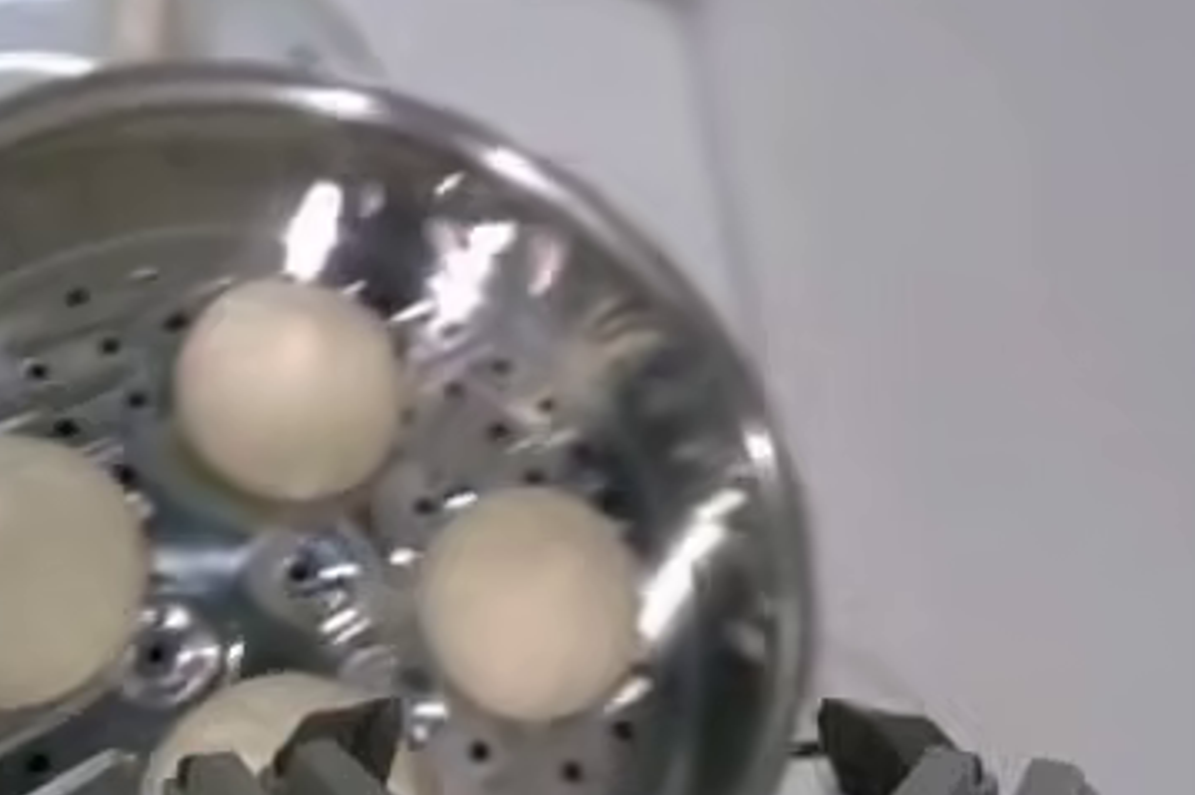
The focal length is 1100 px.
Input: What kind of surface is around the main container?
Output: A plain, pale grey-white surface
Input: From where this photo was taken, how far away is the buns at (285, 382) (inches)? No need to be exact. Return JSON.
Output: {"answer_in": 14}
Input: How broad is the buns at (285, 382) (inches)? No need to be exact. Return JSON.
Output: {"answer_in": 3}
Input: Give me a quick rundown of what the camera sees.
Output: A shiny round metal pan with small holes in its base holds several pale, rounded items, some cut off by the frame. Dark gripper fingertips show along the bottom edge. The area to the right is plain pale grey.
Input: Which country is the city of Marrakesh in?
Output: Marrakesh is in Morocco.
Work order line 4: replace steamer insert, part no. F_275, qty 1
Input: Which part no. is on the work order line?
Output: F_275
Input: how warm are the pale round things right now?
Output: Can't tell their temperature from a photo.
